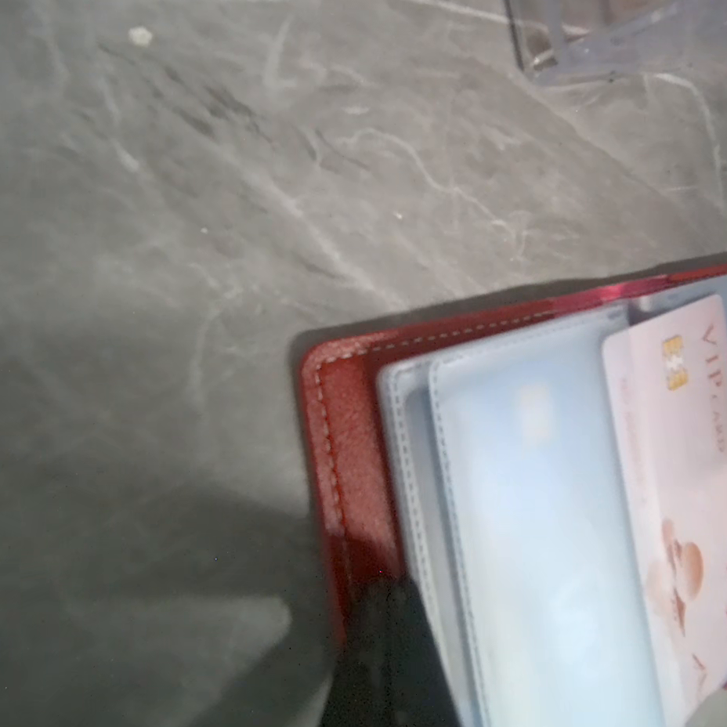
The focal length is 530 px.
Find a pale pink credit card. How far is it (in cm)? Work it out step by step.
Location: (670, 371)
Edge pixels: (660, 315), (720, 685)
Size in pixels = sqrt((720 - 660)**2 + (685 - 315)**2) = 375 px
Actual size ~ 9.3 cm
Depth = focal length * actual size / size in pixels = 530 * 9.3 / 375 = 13.1 cm
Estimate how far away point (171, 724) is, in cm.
8.2
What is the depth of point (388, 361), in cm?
9.9
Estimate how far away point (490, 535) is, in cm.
10.3
